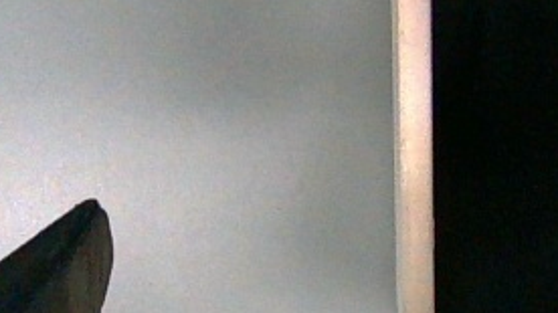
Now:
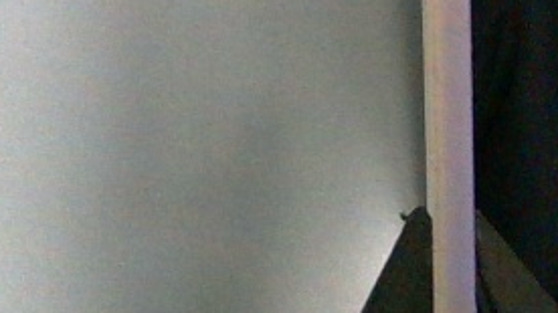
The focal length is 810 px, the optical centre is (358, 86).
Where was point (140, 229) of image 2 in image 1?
hidden
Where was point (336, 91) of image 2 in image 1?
[289, 69]
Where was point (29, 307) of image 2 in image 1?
out of view
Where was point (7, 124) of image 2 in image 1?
out of view
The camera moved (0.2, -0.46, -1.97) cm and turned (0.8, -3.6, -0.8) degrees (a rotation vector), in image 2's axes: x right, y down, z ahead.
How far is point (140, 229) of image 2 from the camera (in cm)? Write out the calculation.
Same point in image 1: hidden, so can't triangulate
Estimated depth ≈ 32.8 cm
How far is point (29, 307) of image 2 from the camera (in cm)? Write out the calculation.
Same point in image 1: out of view, so can't triangulate
Estimated depth ≈ 32.9 cm
